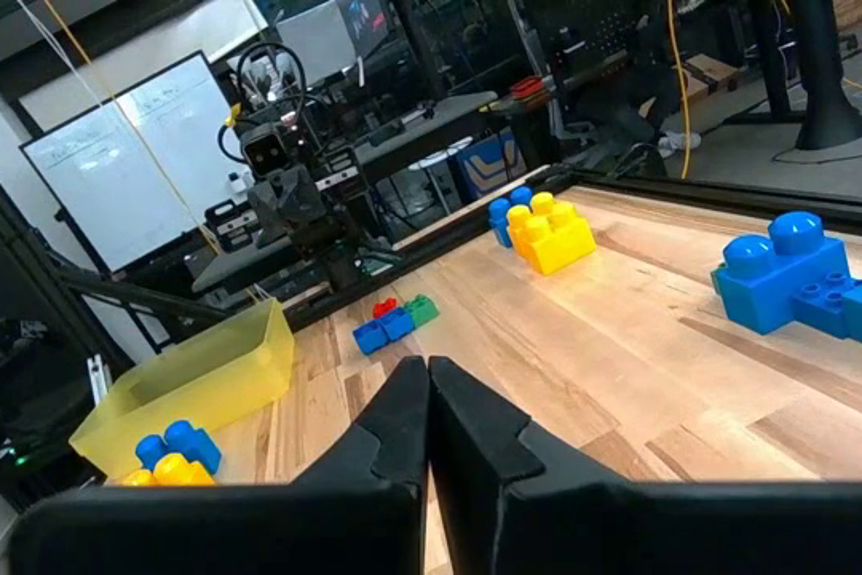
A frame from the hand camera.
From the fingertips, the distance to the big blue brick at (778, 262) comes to 12.5 inches.
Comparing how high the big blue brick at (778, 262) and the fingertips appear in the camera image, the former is higher.
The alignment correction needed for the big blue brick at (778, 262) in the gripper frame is 9.2 inches right and 1.6 inches down.
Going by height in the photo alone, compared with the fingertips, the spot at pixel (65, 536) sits lower.
